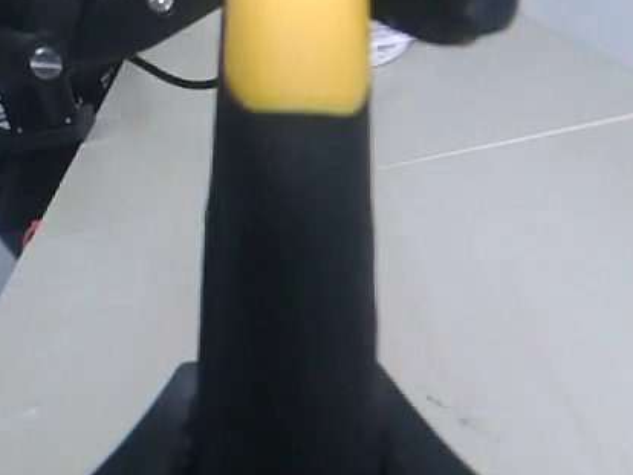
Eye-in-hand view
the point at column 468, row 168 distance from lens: 29.5 in
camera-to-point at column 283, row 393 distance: 2.9 in
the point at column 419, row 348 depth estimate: 20.5 in
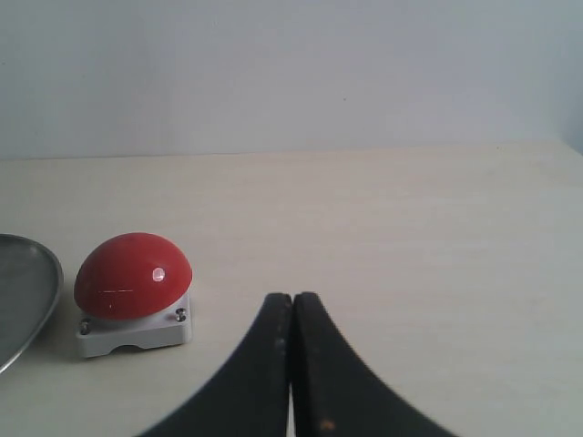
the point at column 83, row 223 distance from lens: 21.9 in
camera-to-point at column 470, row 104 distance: 27.8 in
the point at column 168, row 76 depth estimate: 26.2 in
